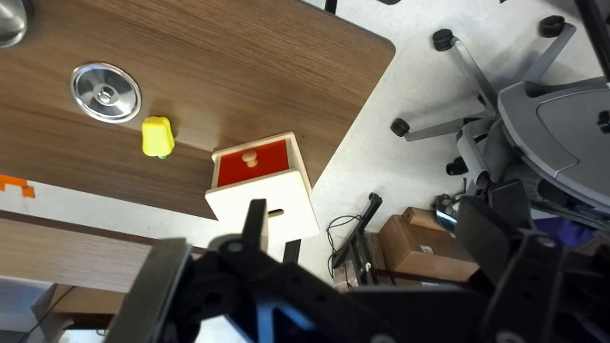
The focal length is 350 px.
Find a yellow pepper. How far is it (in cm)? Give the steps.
Position in the image: (157, 136)
Endpoints: (157, 117), (159, 158)
Size in pixels = √((159 - 157)² + (158 - 117)²) = 41 px
Real size ≈ 6.3 cm
Distance from the camera = focal length · real size / size in pixels = 350 · 6.3 / 41 = 53.8 cm
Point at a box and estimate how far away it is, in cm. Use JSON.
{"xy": [288, 197], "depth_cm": 55.2}
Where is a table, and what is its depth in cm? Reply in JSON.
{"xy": [267, 71], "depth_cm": 52.3}
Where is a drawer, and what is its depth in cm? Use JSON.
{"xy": [274, 159], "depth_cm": 55.3}
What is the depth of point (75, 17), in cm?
45.8
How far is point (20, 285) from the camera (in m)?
1.620
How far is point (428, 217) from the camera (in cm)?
192.3
